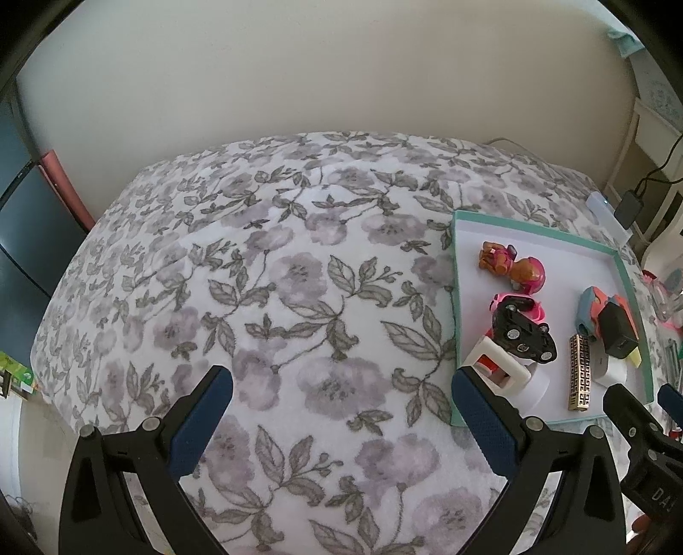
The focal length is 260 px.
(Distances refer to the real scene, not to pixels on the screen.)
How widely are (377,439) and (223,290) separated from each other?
23.5 cm

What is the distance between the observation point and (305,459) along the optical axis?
7.43 inches

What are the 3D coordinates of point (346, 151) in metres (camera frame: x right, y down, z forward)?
(0.011, -0.262, 0.435)

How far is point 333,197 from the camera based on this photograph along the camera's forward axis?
0.360 m

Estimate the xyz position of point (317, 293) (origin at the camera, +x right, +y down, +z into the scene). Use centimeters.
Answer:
(-2.4, 0.0, 27.8)

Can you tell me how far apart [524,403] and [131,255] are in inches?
23.25

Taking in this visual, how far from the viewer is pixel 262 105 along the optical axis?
480 mm

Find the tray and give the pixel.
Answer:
(460, 306)

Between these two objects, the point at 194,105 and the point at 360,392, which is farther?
the point at 194,105

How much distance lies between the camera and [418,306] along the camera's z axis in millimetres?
256

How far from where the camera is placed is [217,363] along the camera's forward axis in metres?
0.245

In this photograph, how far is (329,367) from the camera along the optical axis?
23.3 cm

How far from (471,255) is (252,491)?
1.100 ft

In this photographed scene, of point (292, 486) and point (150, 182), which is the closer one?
point (292, 486)

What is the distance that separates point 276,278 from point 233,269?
0.066m

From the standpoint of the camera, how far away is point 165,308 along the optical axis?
29.1 cm

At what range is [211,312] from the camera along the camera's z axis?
27.9 centimetres

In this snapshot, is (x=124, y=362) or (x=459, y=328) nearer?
(x=459, y=328)
